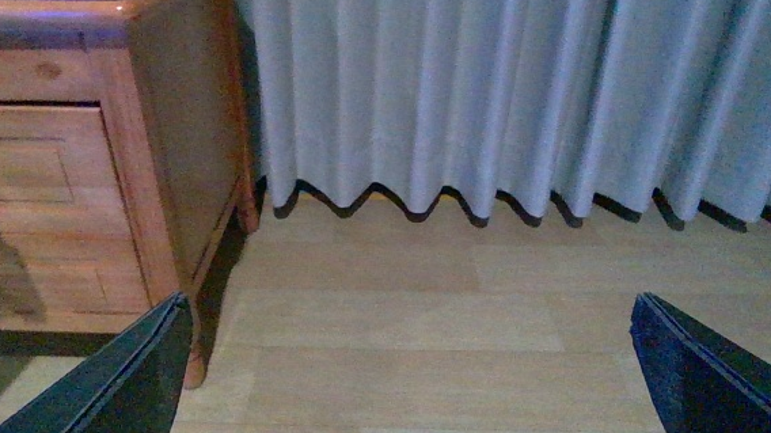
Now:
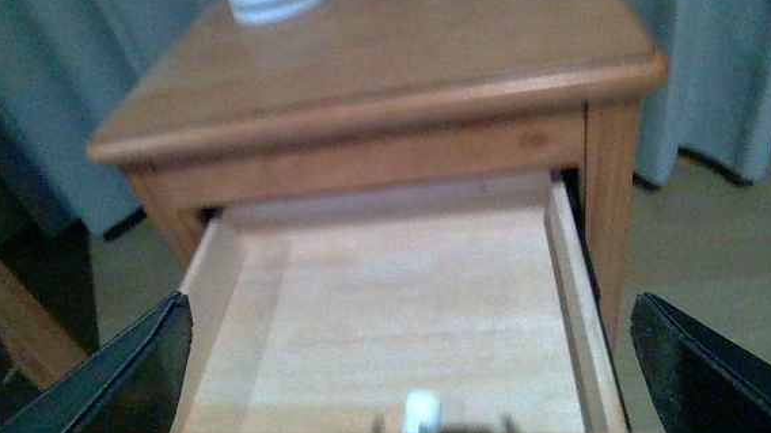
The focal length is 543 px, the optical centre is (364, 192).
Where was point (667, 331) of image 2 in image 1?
on the gripper
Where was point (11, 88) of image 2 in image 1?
out of view
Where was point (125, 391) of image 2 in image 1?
on the gripper
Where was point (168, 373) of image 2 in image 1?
on the gripper
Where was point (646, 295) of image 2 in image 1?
on the gripper
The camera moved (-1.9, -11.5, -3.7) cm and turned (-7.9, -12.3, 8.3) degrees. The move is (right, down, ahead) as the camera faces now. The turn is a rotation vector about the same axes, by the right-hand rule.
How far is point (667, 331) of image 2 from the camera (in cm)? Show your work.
In image 1: it moves with the camera, so can't triangulate
Depth ~ 9.1 cm
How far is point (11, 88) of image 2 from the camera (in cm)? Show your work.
In image 1: out of view, so can't triangulate
Depth ~ 98.2 cm
